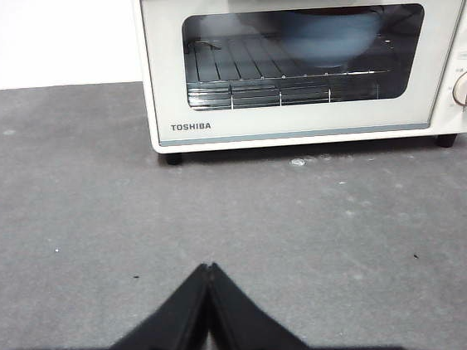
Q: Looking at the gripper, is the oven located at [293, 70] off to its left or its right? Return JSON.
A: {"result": "right"}
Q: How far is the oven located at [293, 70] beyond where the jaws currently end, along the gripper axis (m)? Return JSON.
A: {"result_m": 0.285}
